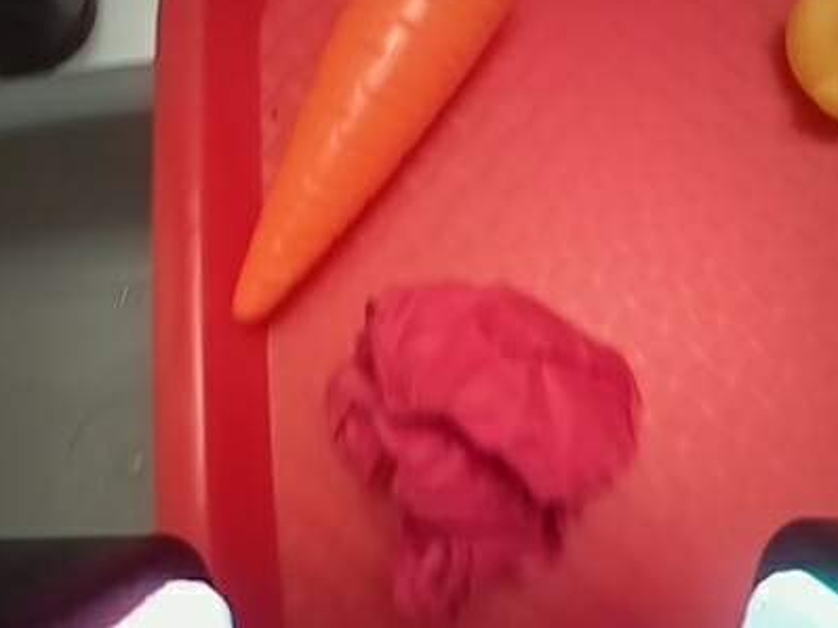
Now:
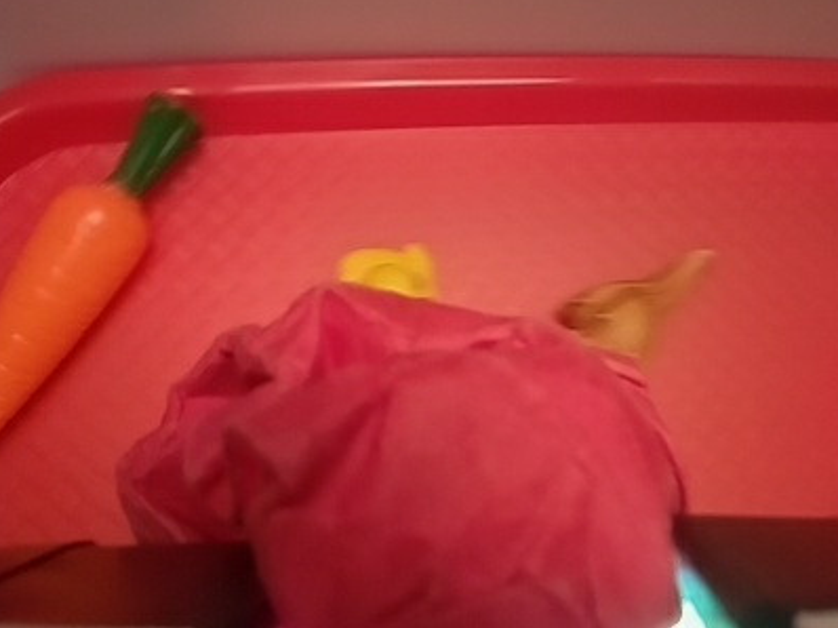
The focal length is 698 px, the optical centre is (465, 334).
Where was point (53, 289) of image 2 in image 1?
[411, 26]
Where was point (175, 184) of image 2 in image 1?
out of view
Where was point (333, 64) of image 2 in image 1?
out of view
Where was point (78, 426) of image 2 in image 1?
[427, 254]
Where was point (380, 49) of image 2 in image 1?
out of view
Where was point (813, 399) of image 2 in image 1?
out of view
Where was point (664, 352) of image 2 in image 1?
out of view
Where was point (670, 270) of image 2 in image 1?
out of view
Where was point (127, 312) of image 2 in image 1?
[487, 95]
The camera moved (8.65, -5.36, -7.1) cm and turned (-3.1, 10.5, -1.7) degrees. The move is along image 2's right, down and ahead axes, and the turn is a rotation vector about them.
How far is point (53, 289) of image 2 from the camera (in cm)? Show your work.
Match in image 1: (411, 26)
Lens distortion: too large to triangulate
Depth: about 19.5 cm
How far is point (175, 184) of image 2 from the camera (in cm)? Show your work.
Match in image 1: out of view, so can't triangulate
Depth: about 22.5 cm
